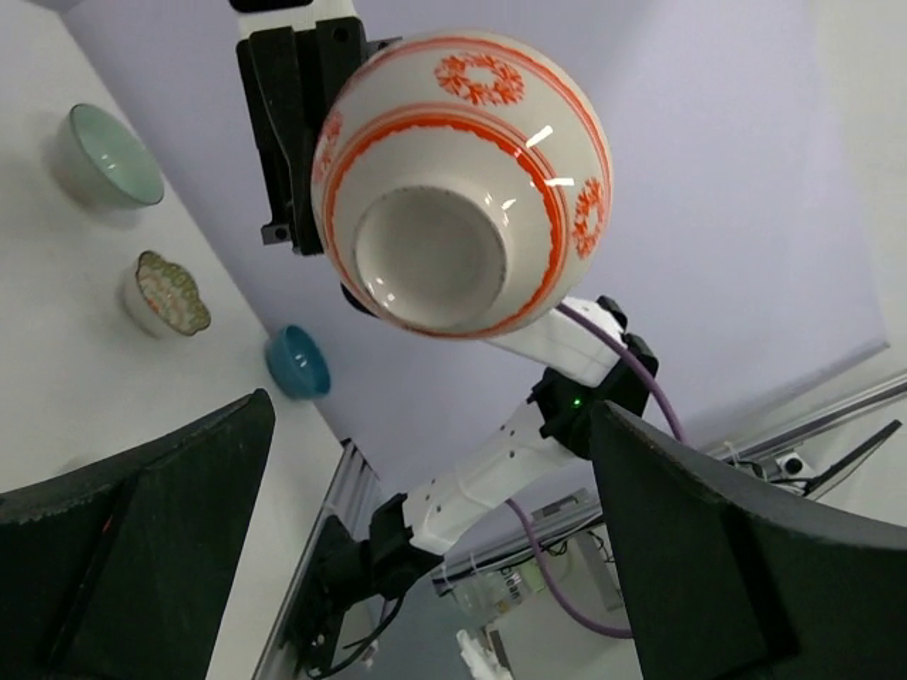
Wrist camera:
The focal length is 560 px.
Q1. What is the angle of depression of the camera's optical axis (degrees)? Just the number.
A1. 9

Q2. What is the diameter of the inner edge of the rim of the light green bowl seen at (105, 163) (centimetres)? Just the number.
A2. 10.4

